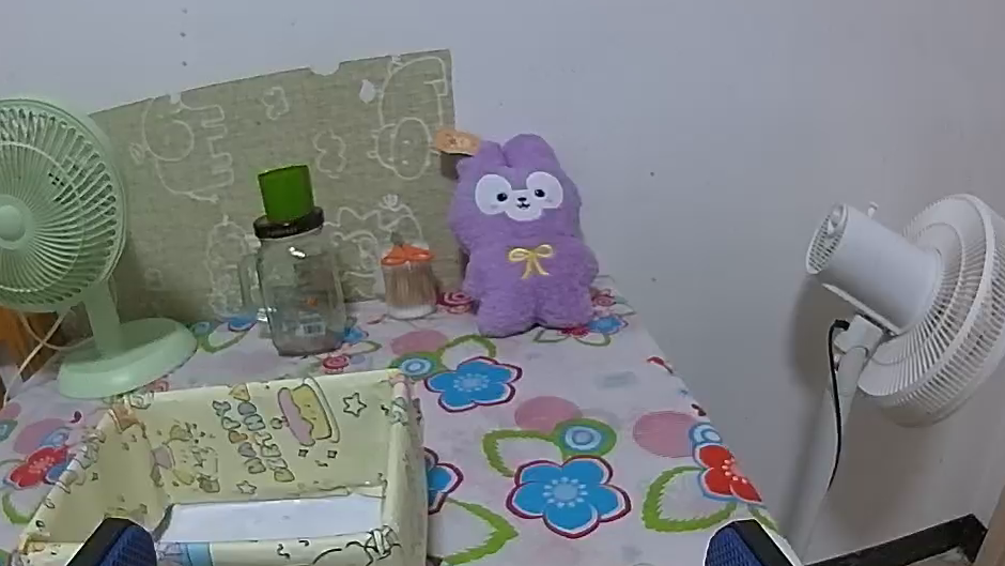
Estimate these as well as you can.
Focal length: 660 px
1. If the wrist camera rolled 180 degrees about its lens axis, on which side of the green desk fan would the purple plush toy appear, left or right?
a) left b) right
a
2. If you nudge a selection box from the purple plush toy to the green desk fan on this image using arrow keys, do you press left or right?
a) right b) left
b
